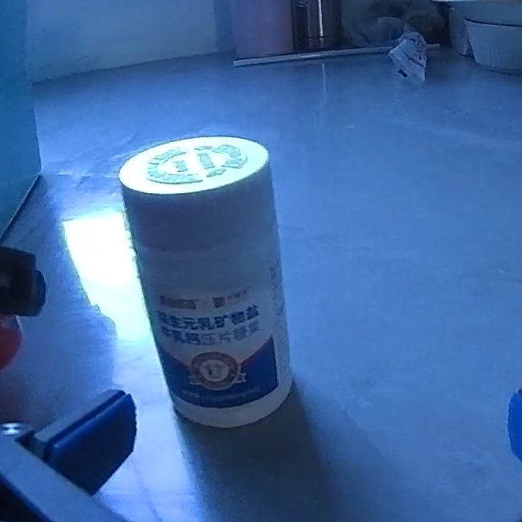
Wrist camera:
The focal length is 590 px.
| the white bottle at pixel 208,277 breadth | 4 cm |
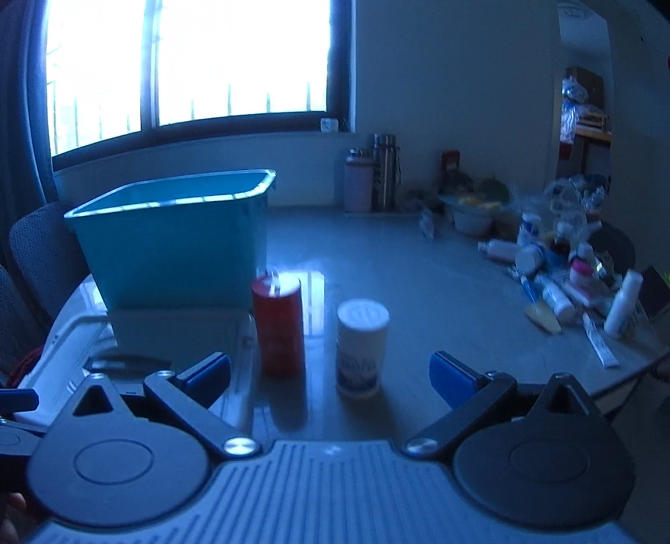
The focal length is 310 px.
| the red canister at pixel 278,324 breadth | 5 cm |
